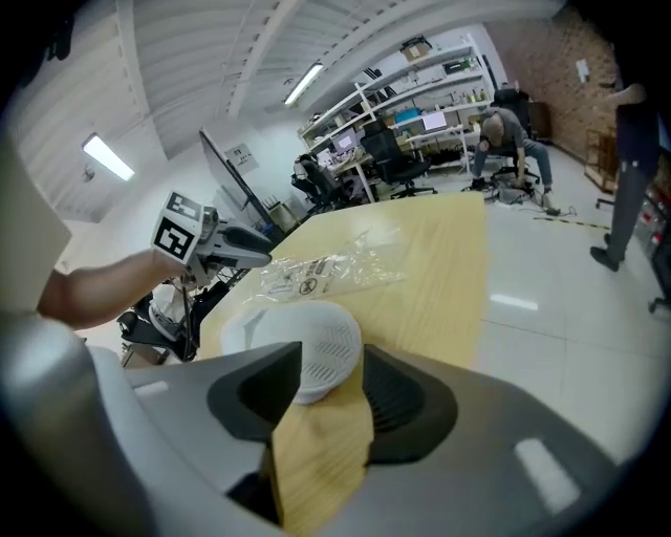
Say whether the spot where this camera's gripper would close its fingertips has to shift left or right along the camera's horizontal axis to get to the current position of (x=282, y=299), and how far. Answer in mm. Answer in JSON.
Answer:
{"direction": "left", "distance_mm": 97}

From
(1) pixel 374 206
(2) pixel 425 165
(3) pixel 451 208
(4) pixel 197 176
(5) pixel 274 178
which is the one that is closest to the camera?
(3) pixel 451 208

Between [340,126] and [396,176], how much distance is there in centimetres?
239.2

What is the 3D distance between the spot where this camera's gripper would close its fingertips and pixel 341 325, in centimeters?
5.4

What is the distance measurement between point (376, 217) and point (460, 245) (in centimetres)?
21.9

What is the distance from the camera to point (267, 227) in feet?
5.831

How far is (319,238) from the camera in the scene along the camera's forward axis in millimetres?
448

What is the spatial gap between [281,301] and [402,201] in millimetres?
372

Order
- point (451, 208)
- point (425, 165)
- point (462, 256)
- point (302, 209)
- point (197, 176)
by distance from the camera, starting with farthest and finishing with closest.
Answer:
point (302, 209)
point (197, 176)
point (425, 165)
point (451, 208)
point (462, 256)

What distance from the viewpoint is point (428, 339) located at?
0.431ft

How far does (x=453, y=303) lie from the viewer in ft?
0.466

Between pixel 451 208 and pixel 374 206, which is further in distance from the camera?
pixel 374 206

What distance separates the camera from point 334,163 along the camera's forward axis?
9.235ft

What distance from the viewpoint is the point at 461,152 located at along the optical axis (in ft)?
5.878

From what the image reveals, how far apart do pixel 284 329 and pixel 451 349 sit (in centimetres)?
18.0

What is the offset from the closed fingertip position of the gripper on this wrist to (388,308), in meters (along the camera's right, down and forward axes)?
(0.072, -0.004, 0.074)

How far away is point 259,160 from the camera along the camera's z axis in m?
2.668

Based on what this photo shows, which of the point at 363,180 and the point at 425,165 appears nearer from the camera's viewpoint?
the point at 425,165

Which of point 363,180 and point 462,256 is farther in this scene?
point 363,180

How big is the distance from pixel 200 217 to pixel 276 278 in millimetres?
236

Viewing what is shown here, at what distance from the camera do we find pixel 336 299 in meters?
0.237

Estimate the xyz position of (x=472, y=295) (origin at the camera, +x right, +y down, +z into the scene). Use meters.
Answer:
(0.147, 0.029, 0.135)

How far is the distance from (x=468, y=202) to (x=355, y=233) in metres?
0.245

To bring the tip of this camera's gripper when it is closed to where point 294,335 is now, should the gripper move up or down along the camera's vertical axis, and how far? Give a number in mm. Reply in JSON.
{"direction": "down", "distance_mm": 26}

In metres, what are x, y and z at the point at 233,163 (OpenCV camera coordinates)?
(-1.877, -1.954, 2.344)

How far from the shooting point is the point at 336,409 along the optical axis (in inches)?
4.69

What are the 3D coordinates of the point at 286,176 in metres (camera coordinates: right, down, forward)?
(-1.034, -1.997, 3.120)
